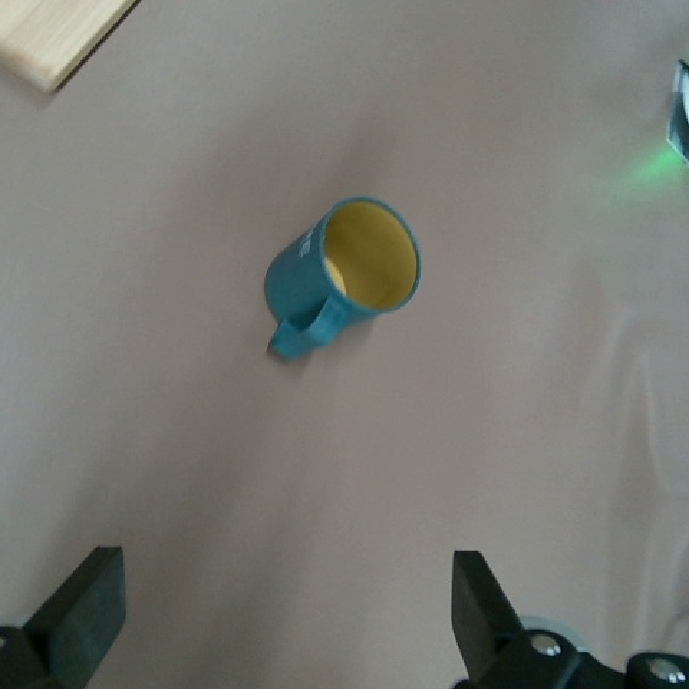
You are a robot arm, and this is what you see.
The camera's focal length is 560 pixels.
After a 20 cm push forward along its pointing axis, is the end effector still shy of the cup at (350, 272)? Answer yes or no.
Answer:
Yes
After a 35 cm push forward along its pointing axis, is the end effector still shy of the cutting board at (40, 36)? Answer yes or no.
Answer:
No
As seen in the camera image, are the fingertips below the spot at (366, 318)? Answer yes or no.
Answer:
Yes.
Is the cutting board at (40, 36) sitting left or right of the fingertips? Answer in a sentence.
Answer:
Compared with the jaws, the cutting board at (40, 36) is off to the left.
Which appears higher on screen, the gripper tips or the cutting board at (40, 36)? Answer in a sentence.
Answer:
The cutting board at (40, 36) is higher in the image.
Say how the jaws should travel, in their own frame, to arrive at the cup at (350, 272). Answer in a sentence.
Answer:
The fingertips will meet the cup at (350, 272) after a gripper-frame move of 30 mm to the right, 100 mm up and 284 mm forward.
